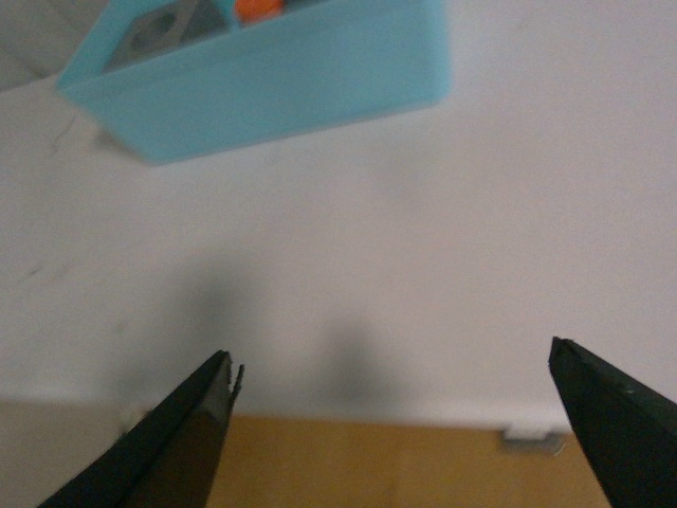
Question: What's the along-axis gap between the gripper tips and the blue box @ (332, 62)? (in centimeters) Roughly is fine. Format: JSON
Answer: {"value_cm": 24}

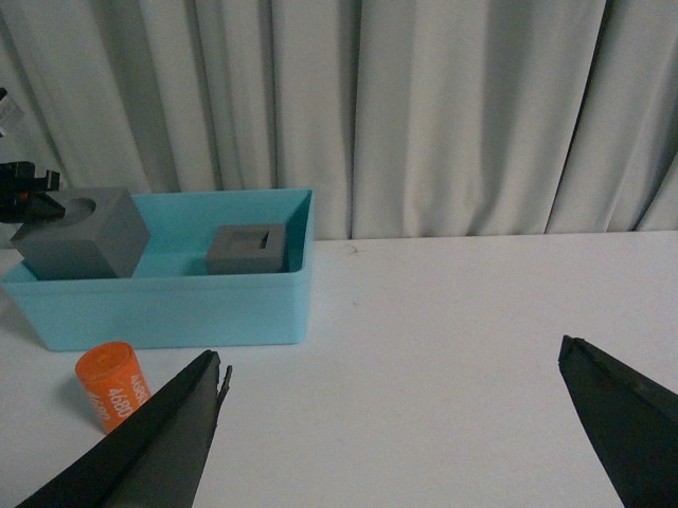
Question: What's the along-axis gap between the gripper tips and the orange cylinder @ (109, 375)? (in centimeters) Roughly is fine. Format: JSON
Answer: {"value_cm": 17}

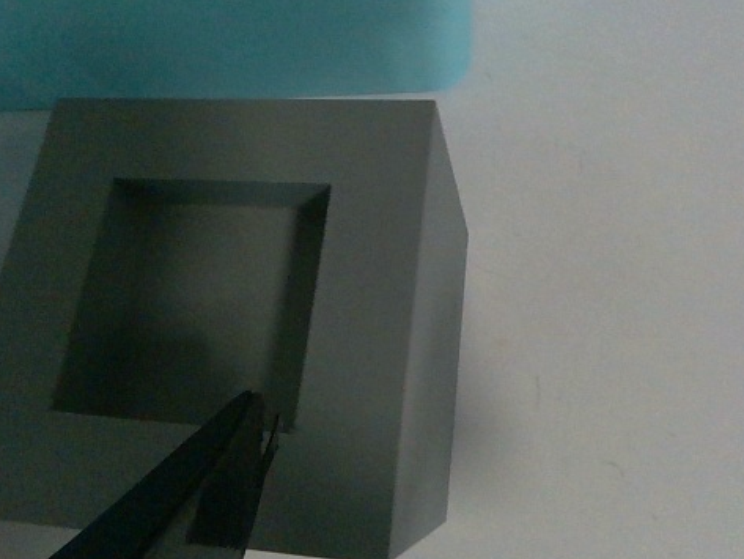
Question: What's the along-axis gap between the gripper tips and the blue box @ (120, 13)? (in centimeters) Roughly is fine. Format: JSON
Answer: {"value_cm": 12}

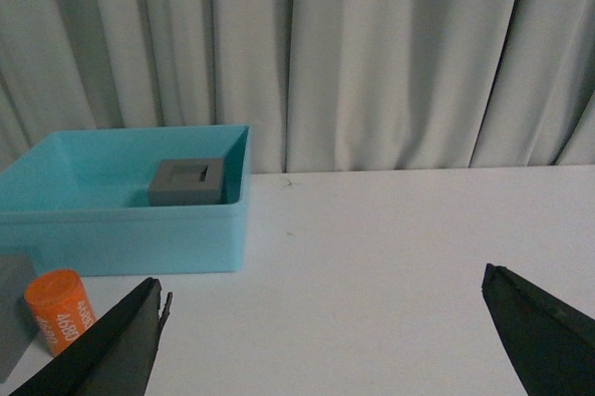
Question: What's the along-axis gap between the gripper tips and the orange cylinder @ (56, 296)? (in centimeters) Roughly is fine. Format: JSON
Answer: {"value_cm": 18}

